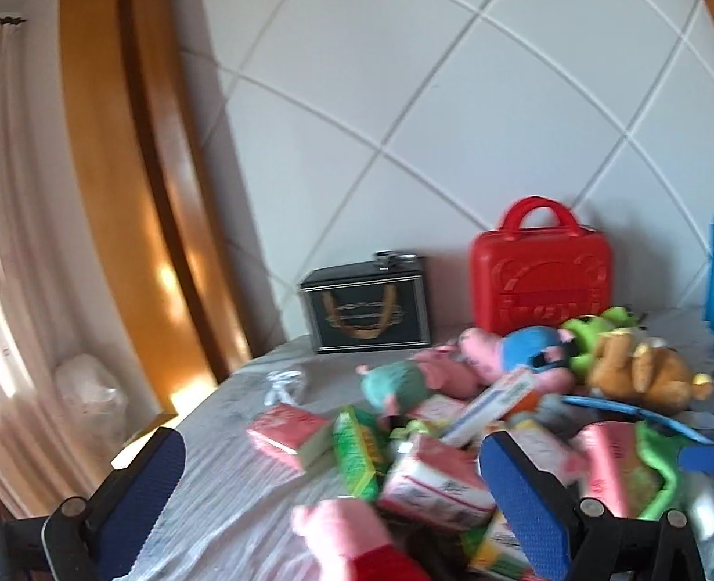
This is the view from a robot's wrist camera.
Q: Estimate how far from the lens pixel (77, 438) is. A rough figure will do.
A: Roughly 98 cm.
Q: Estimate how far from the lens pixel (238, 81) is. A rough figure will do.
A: Roughly 74 cm.
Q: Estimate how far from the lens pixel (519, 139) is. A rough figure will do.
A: Roughly 66 cm.
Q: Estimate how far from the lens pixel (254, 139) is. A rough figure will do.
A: Roughly 79 cm.
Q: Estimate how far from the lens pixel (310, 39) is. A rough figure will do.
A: Roughly 67 cm.
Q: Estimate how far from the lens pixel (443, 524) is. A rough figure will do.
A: Roughly 30 cm.
